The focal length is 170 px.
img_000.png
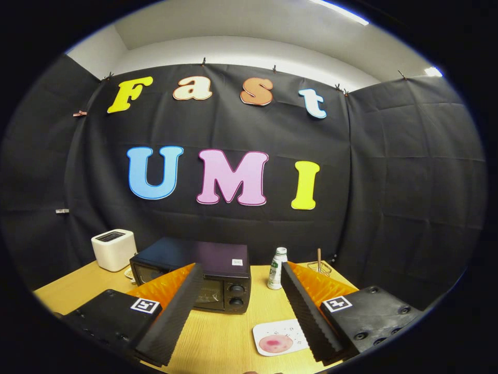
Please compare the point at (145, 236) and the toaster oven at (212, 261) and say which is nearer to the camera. toaster oven at (212, 261)
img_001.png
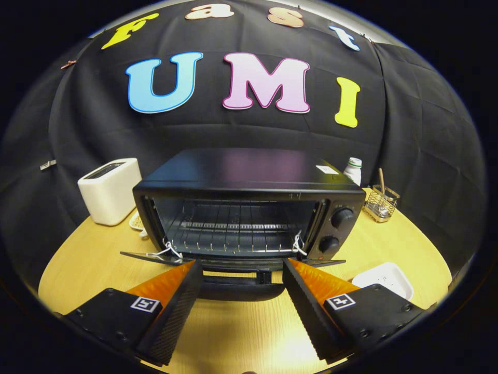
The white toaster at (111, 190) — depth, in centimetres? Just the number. 33.3
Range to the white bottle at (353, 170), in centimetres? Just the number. 39.1
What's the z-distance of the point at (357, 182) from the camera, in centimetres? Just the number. 39.1
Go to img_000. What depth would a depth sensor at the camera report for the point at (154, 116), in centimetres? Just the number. 78.3
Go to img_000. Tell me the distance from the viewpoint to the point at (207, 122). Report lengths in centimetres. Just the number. 83.8
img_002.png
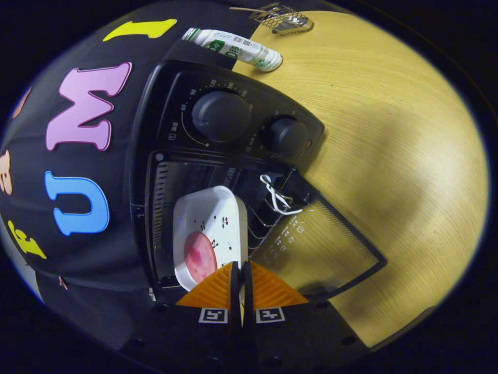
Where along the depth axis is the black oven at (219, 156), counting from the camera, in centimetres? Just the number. 12.2
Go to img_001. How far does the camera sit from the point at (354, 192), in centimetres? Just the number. 20.7
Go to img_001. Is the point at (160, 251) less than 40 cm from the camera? yes
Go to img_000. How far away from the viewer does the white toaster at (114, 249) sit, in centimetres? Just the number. 46.5
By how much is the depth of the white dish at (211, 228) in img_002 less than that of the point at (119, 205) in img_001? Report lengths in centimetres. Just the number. 18.6
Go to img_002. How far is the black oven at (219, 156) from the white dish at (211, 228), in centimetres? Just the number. 10.3
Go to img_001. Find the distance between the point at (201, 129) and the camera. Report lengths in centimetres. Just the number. 59.5
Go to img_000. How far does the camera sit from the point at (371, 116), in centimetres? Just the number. 85.5
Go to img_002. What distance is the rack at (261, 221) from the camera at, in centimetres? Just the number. 21.3
